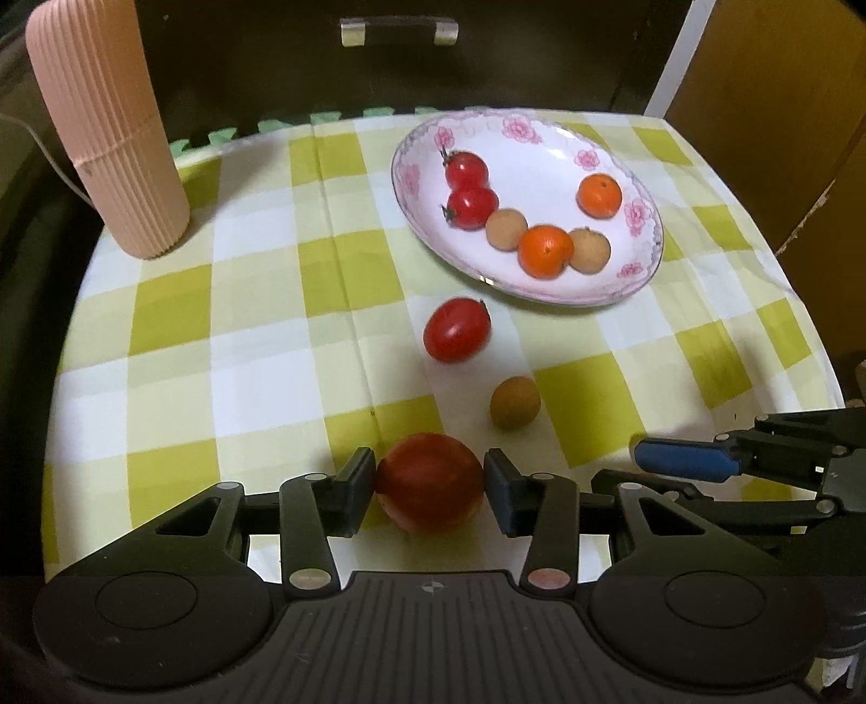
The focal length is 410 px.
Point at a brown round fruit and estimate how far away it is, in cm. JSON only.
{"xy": [515, 402], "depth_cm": 18.7}
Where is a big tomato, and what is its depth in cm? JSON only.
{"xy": [431, 477], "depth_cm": 12.5}
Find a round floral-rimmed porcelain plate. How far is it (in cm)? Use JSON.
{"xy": [536, 160], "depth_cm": 27.6}
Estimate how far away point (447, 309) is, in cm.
19.5
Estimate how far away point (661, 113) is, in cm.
73.5
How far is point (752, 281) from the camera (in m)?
0.27
